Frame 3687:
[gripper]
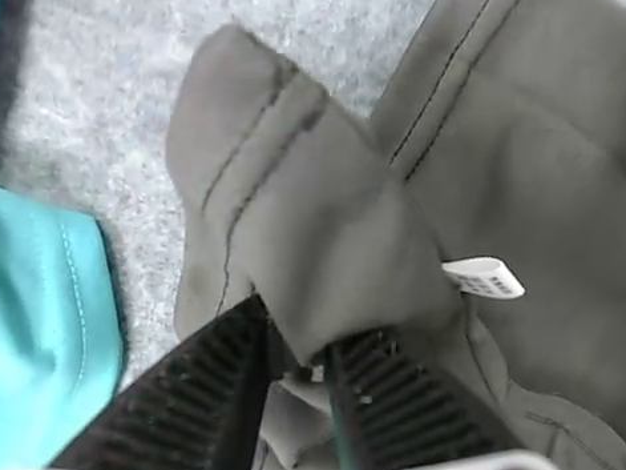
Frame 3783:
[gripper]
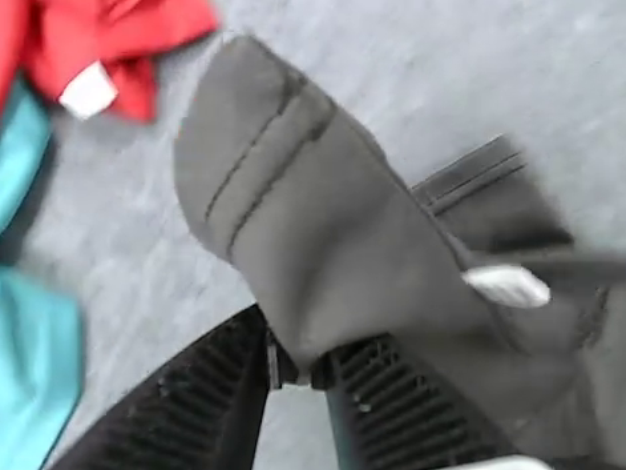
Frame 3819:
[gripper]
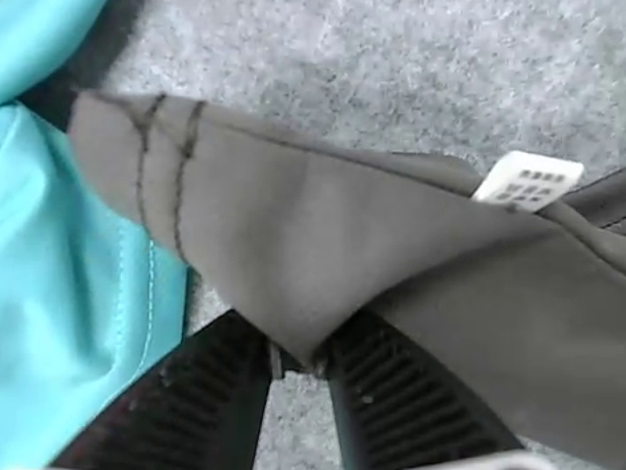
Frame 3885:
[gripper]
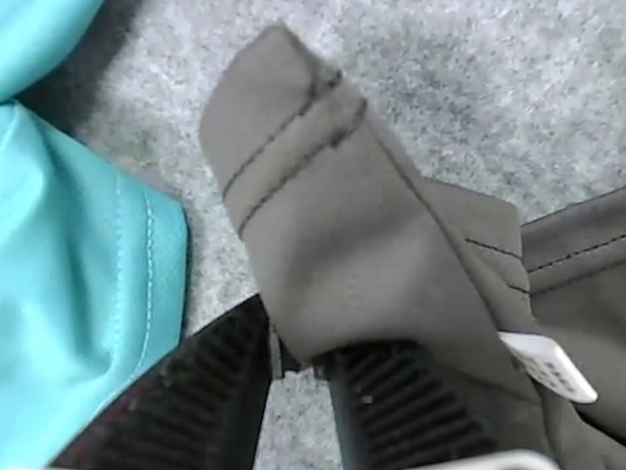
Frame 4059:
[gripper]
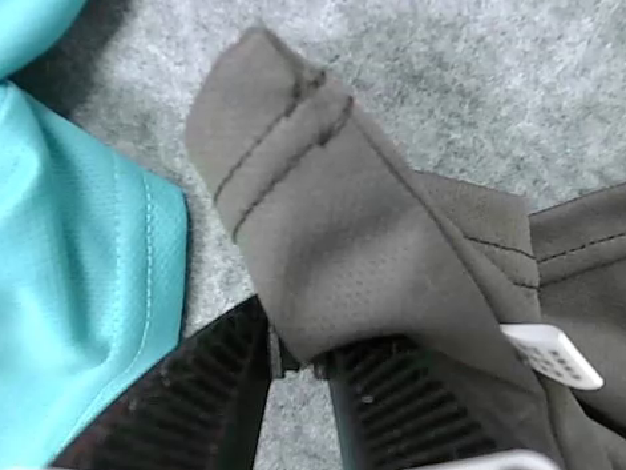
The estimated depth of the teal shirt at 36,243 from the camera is one hundred nineteen millimetres.
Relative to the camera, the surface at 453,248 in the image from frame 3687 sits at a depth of one hundred fifty-eight millimetres.
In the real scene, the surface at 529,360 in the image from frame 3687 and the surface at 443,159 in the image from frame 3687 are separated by fifty-seven millimetres, point to point.
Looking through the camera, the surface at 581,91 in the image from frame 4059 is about one hundred forty-one millimetres away.
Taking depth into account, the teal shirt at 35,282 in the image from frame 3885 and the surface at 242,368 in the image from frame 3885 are forty-nine millimetres apart.
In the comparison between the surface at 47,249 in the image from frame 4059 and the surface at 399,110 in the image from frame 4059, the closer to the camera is the surface at 47,249 in the image from frame 4059.
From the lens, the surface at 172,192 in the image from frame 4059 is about one hundred forty-one millimetres away.
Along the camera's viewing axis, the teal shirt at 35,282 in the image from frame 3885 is one hundred twenty-three millimetres out.
